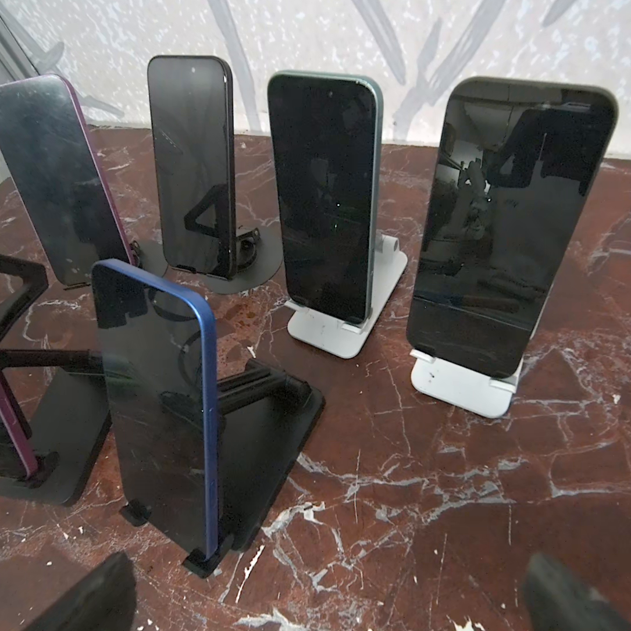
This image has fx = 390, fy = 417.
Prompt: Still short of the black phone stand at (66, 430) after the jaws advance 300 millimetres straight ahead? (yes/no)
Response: no

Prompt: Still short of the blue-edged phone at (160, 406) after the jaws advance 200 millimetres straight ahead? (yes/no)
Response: no

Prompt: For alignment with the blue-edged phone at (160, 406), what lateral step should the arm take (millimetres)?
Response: 80 millimetres left

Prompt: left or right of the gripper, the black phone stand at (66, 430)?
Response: left

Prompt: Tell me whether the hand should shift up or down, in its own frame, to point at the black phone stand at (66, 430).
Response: down

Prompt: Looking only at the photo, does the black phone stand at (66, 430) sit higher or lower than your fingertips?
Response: higher

